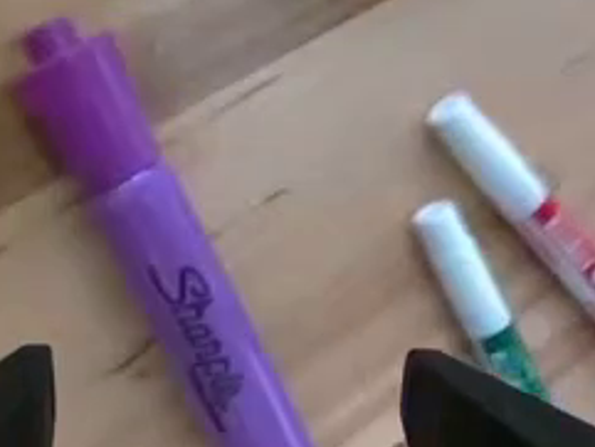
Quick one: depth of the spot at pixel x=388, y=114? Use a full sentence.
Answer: From the viewpoint of this photo, the spot at pixel x=388, y=114 is 171 mm away.
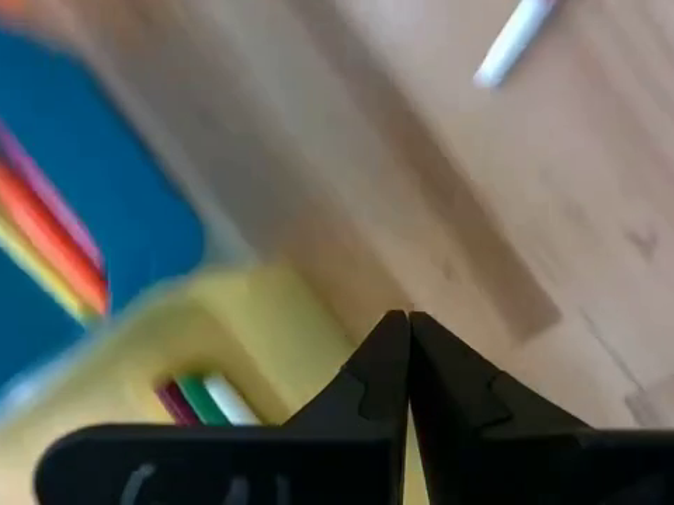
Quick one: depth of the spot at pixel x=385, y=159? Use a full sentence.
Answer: From the viewpoint of this photo, the spot at pixel x=385, y=159 is 171 mm away.
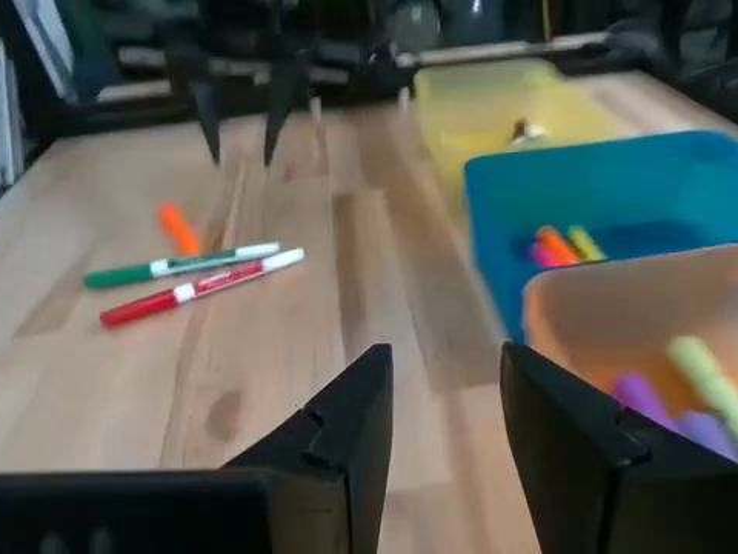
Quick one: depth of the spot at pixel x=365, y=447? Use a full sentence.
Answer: From the viewpoint of this photo, the spot at pixel x=365, y=447 is 71 mm away.
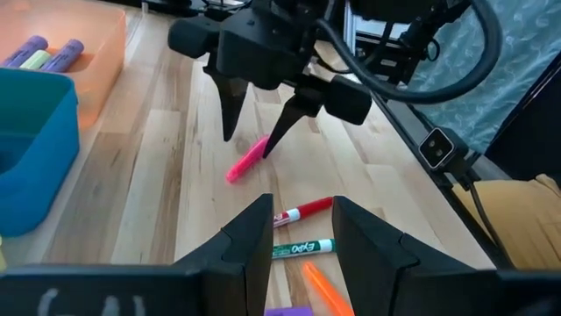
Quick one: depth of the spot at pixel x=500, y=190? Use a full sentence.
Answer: From the viewpoint of this photo, the spot at pixel x=500, y=190 is 631 mm away.
